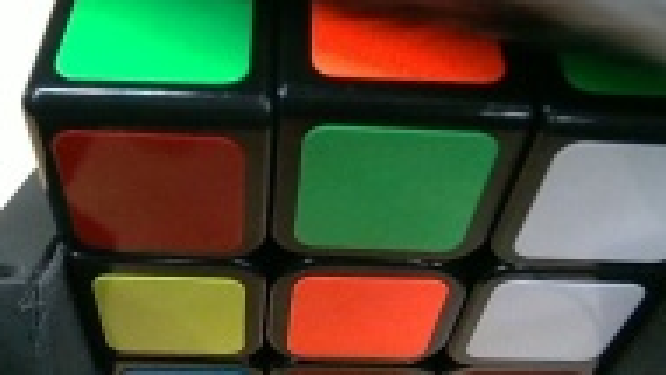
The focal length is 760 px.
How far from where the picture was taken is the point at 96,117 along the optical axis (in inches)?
2.51

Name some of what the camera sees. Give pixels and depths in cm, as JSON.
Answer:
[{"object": "colourful plastic puzzle cube", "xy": [345, 215], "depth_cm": 7.5}]

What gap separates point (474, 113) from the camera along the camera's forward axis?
6.7 cm

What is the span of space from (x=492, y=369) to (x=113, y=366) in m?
0.047

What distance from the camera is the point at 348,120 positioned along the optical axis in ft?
0.218

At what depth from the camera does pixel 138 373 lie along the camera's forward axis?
0.093m

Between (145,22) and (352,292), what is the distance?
3.7 centimetres

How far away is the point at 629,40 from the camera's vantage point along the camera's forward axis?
7.4 cm

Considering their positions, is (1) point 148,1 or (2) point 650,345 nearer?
(1) point 148,1

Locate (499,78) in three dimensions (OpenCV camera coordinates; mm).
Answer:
(14, -10, 68)

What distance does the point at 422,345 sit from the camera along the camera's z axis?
92 mm

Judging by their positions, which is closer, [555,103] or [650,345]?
[555,103]

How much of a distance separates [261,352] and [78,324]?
2.2cm

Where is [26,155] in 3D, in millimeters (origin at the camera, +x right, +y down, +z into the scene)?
(-89, -9, 212)

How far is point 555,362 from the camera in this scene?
0.097 m

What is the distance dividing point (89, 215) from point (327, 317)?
3.0 centimetres

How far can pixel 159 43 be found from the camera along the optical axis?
0.066 metres

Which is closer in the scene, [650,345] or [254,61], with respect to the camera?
[254,61]
